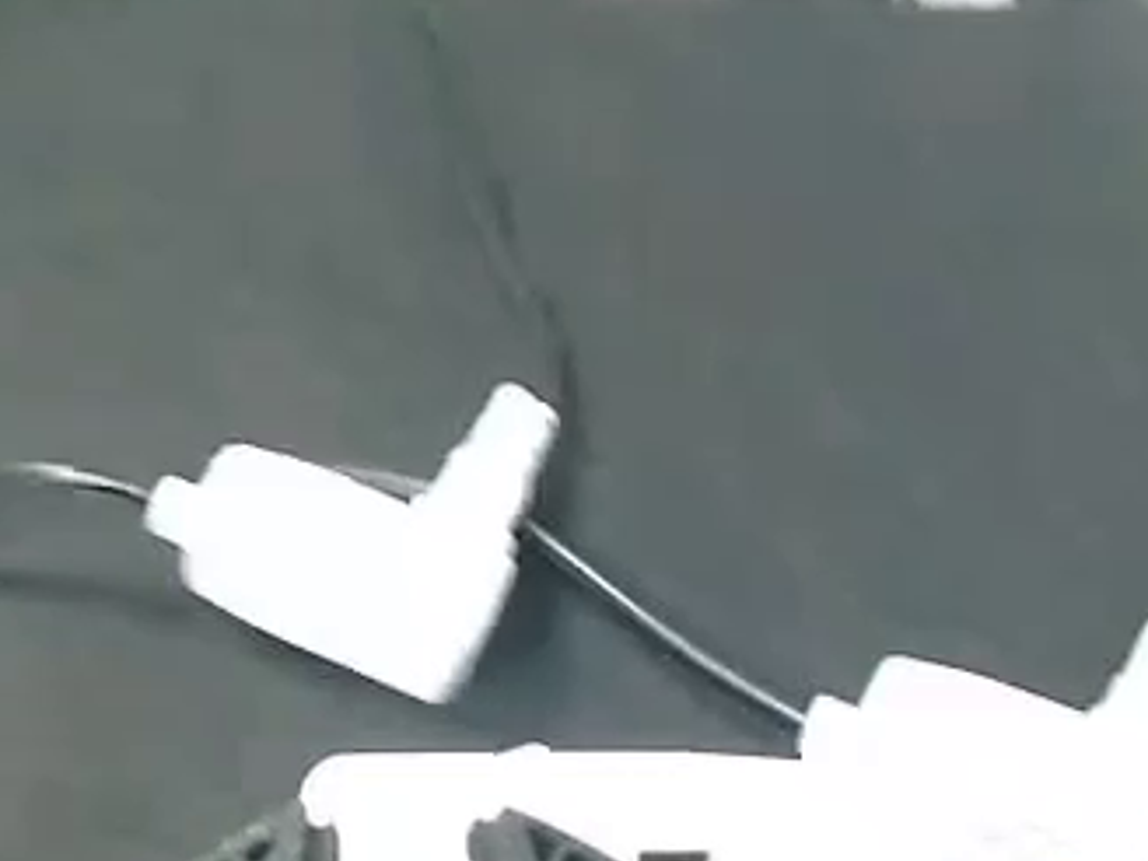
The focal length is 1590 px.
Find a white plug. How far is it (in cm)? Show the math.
Location: (376, 582)
Edges: (238, 444), (511, 562)
Size in pixels = √((511 − 238)² + (562 − 444)²) = 297 px
Actual size ≈ 5.1 cm
Distance from the camera = focal length × actual size ÷ size in pixels = 1590 × 5.1 ÷ 297 = 27.3 cm
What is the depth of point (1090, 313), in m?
0.32
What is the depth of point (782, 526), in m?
0.30
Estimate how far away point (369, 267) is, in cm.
32.6
